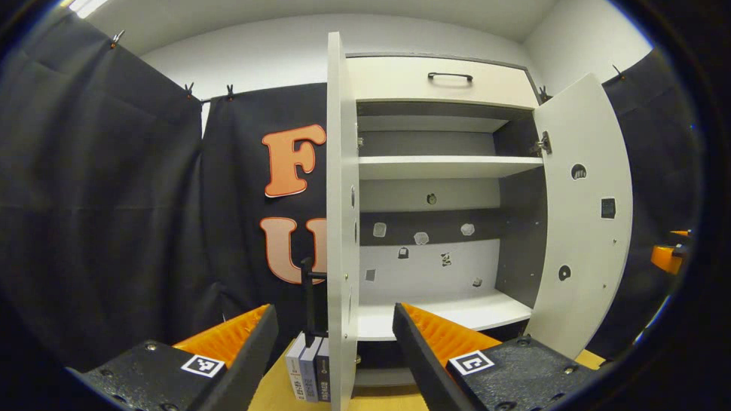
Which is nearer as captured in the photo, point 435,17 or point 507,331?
point 507,331

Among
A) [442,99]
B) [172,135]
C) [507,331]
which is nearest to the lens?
[442,99]

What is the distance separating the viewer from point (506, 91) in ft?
1.601

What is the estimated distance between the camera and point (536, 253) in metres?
0.545

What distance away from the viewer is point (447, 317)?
1.966 ft

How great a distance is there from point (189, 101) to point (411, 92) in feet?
3.049

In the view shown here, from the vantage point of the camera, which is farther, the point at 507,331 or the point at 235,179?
the point at 235,179

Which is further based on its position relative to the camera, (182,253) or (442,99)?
(182,253)

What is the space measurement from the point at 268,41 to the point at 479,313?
1796mm

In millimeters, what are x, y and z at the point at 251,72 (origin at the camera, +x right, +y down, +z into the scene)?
(-601, -817, 1014)

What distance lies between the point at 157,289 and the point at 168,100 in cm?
79.1

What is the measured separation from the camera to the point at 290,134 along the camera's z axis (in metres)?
0.916

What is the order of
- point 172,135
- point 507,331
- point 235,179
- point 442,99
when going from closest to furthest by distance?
1. point 442,99
2. point 507,331
3. point 172,135
4. point 235,179

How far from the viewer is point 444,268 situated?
80.0 centimetres

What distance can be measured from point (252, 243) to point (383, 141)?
27.32 inches

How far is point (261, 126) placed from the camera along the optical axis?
919 millimetres

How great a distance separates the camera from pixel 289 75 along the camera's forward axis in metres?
1.012

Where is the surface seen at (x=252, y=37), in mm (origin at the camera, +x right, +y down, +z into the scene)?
(-689, -1220, 1054)

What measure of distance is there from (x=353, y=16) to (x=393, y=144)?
1307 mm

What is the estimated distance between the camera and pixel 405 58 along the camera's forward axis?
1.641 ft

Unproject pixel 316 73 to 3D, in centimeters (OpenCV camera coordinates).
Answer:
(-22.8, -74.4, 101.5)

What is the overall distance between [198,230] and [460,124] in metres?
1.048

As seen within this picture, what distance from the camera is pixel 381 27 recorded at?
3.873 feet
